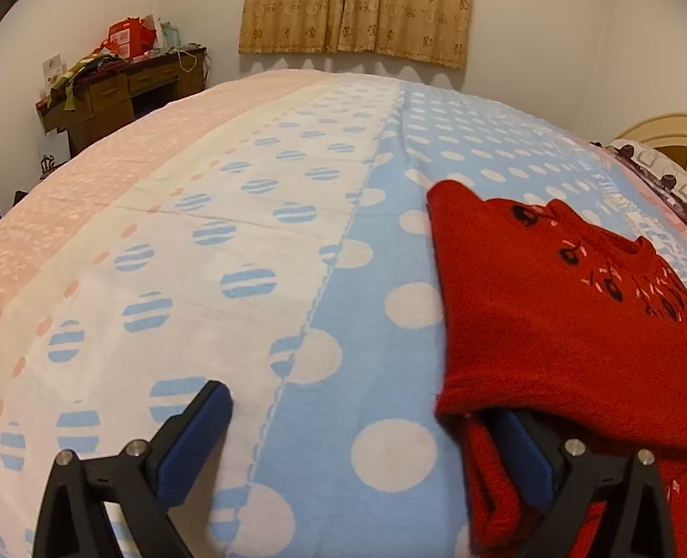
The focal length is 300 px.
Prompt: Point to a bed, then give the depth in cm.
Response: 273,239, 18.3cm

